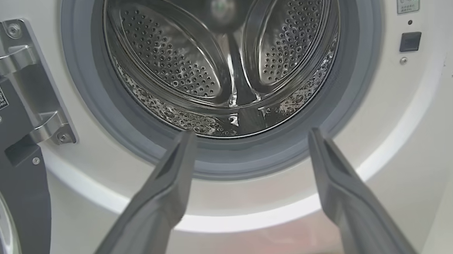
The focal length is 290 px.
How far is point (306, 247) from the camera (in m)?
0.413
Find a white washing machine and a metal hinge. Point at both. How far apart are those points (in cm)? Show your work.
White washing machine: pixel (350, 6), depth ~ 28.5 cm
Metal hinge: pixel (19, 67), depth ~ 24.9 cm
Offset in the image plane ~ 31.1 cm
Depth offset = 28.5 - 24.9 = 3.6 cm
Total distance = sqrt(offset in the image plane**2 + depth offset**2) = sqrt(31.1**2 + 3.6**2) = 31.3 cm
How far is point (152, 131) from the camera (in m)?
0.348
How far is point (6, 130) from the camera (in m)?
0.234
